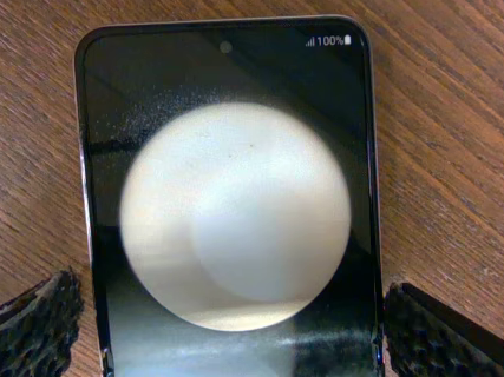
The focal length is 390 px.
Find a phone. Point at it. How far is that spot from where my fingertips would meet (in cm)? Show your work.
Where the fingertips would meet: at (235, 301), depth ≈ 9.5 cm
Phone: at (227, 105), depth ≈ 9.4 cm
Ahead = object depth - fingertip depth = 9.4 - 9.5 = -0.1 cm
Right of the fingertips ≈ -0.2 cm
Down from the fingertips ≈ -4.8 cm
Total distance = √(ahead² + right² + down²) = √((-0.1)² + (-0.2)² + (-4.8)²) = 4.8 cm
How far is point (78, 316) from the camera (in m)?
0.097
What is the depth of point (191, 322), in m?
0.095
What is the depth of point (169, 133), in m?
0.093
